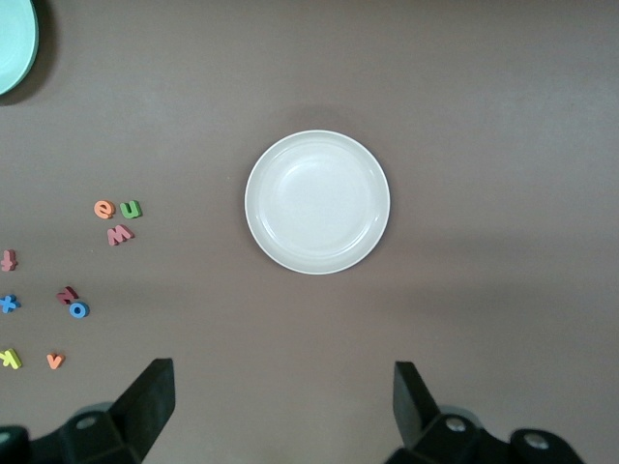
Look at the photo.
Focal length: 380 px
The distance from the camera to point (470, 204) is 0.53 m.
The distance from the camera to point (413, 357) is 0.58 m.
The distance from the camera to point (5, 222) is 0.56 m.
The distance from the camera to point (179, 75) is 0.51 m.
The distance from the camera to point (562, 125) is 0.51 m.
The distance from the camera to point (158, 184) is 0.54 m.
